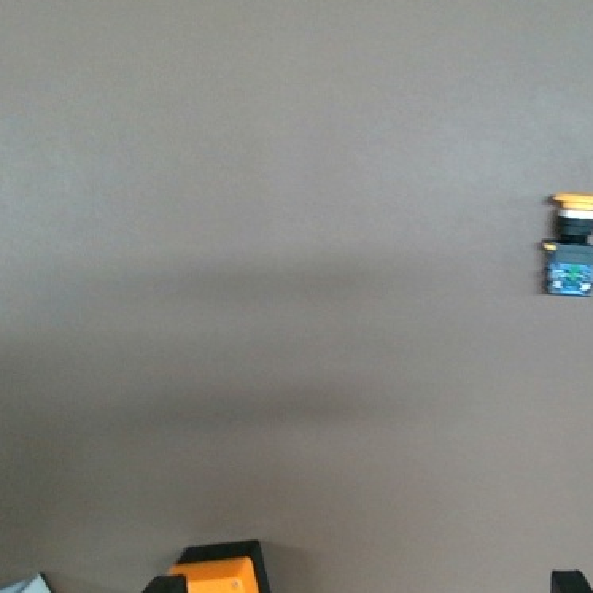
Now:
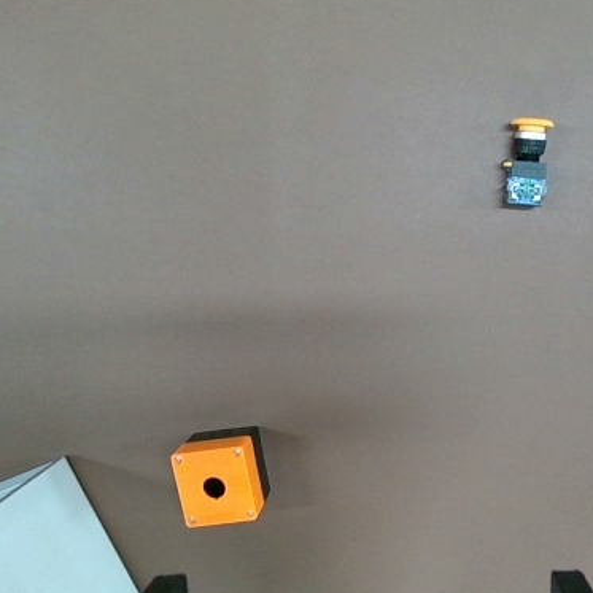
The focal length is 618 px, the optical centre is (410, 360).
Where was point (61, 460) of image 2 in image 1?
[36, 579]
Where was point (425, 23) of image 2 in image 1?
[451, 79]
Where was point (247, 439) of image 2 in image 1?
[246, 562]
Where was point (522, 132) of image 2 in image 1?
[567, 210]
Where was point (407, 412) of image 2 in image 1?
[431, 524]
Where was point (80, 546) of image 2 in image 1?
out of view
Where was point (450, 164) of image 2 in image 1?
[481, 244]
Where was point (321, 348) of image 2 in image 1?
[331, 454]
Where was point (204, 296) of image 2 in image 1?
[194, 396]
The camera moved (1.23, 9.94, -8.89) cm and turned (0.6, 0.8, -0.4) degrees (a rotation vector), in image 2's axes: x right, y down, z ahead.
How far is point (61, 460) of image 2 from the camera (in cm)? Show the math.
In image 1: (36, 579)
Lens distortion: small
With the camera's turn undone = (36, 579) rotated by (-0.6, -0.8, 0.4) degrees = (21, 586)
Shift in y = 586 - 460 = 126 px
Pixels from centre = 586 - 360 = 226 px
Depth = (focal length * move down - pixels from centre * move ahead) / shift = (618 * 9.94 - 226 * (-8.89)) / 126 = (6142.92 - (-2009.14)) / 126 = 8152.06 / 126 = 64.7 cm
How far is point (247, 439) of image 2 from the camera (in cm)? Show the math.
In image 1: (246, 562)
Lens distortion: small
With the camera's turn undone = (246, 562) rotated by (-0.6, -0.8, 0.4) degrees = (235, 569)
Shift in y = 569 - 439 = 130 px
Pixels from centre = 569 - 360 = 209 px
Depth = (focal length * move down - pixels from centre * move ahead) / shift = (618 * 9.94 - 209 * (-8.89)) / 130 = (6142.92 - (-1858.01)) / 130 = 8000.93 / 130 = 61.5 cm
